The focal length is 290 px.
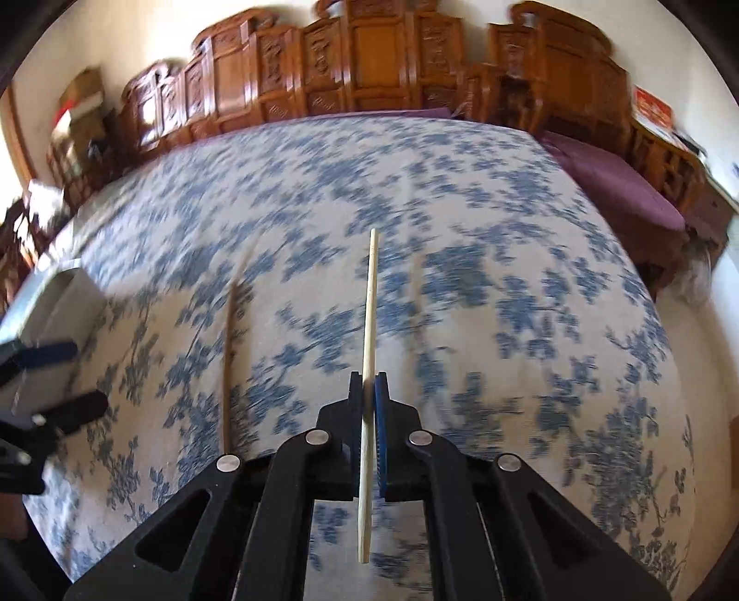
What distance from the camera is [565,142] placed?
0.666 m

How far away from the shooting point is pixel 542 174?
30.3 cm

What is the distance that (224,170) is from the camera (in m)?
0.385

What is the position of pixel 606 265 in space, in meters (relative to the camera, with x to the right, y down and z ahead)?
(0.220, -0.043, 0.191)

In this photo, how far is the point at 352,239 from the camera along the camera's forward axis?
0.226 meters

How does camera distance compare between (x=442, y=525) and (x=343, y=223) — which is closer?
(x=442, y=525)

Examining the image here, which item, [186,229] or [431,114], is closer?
[186,229]

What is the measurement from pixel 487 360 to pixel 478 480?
0.307 feet

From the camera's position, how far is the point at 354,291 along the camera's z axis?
0.191m

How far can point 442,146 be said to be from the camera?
35.9 cm

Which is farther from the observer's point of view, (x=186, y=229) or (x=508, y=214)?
(x=186, y=229)

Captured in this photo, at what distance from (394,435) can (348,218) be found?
0.207 m

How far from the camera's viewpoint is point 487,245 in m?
0.211

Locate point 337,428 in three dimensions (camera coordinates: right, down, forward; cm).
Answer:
(-1.0, 3.8, 8.6)

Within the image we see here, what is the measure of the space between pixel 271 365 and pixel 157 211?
373 mm

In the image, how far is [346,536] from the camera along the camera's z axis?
100 mm

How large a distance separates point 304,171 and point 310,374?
0.924 ft
